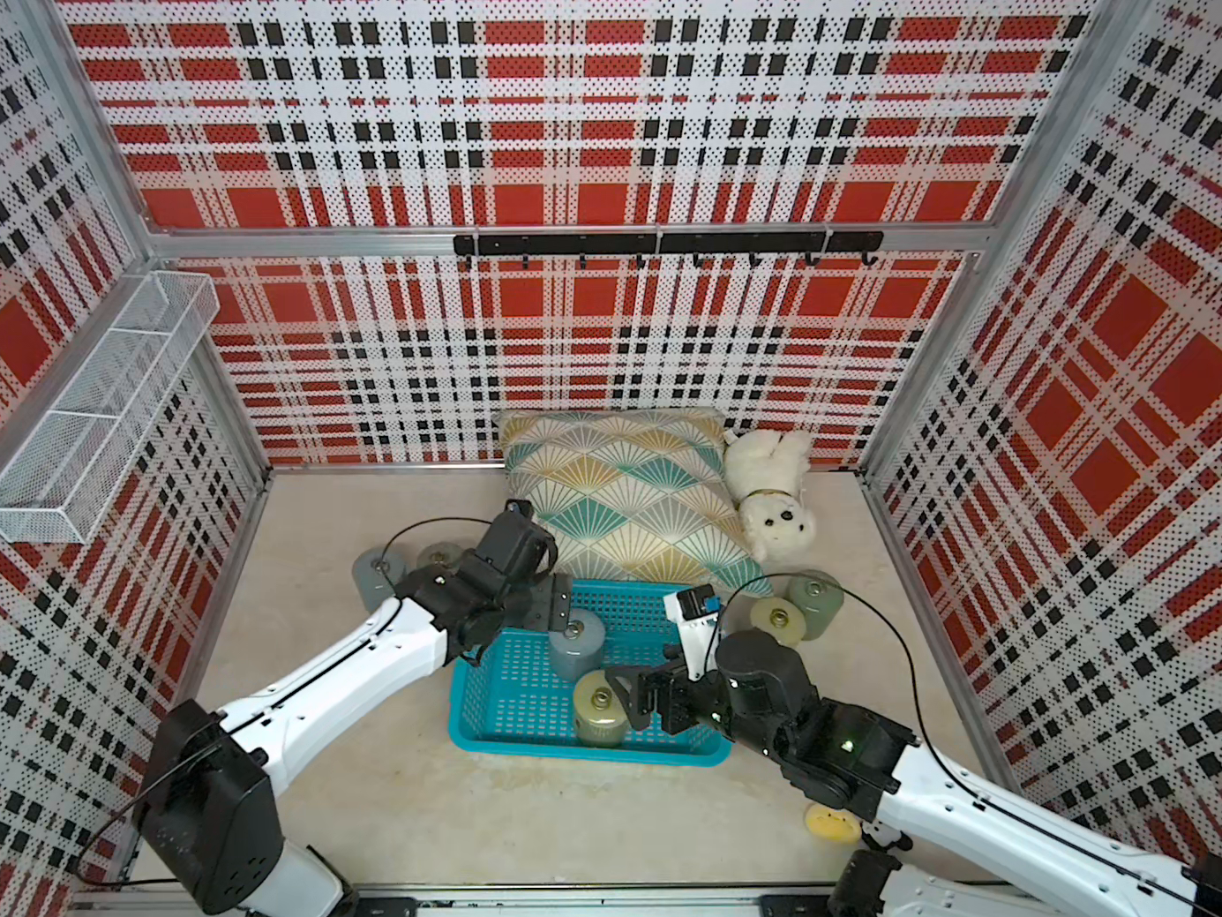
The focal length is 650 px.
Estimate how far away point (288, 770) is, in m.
0.452
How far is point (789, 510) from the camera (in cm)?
104.5
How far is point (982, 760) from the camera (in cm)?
90.7
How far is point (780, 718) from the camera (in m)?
0.550
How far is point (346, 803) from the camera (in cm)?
85.2
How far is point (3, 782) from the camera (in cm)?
68.0
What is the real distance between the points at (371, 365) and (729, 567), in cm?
68.3
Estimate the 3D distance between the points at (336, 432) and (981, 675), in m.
1.169
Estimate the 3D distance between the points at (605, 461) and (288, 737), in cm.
67.8
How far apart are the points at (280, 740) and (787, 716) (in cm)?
40.4
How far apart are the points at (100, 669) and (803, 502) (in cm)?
106.0
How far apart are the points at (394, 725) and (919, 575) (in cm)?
92.3
